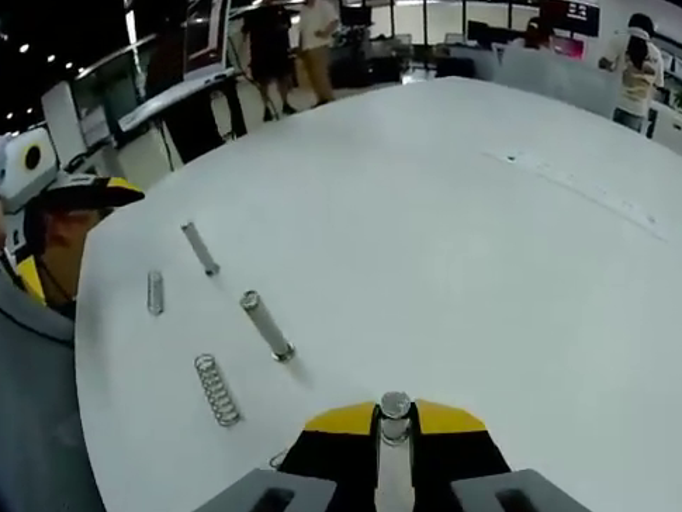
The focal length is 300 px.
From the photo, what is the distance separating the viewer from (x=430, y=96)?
2.184 ft

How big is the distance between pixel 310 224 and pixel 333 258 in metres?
0.061

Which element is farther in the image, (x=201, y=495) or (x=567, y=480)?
(x=201, y=495)

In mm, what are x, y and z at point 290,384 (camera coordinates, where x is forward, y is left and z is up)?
(172, 33, -79)

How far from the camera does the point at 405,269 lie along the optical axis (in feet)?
0.752

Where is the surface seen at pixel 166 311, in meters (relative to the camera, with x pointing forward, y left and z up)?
(0.241, 0.164, -0.048)

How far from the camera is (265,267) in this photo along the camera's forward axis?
0.259 metres

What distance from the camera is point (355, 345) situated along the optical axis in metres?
0.186

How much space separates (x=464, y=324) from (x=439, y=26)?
214.82 inches

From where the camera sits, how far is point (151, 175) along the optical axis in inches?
103.49

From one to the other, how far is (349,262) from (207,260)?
13.2cm

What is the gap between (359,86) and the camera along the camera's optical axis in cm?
402.2

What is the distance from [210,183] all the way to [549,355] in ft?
1.582

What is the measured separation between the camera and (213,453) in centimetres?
14.2

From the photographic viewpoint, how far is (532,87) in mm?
770

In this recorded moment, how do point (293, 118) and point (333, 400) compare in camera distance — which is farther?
point (293, 118)

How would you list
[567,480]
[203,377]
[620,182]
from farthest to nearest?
[620,182] > [203,377] > [567,480]

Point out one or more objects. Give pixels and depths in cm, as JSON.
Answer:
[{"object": "short upright steel pin", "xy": [394, 407], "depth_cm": 10.8}]
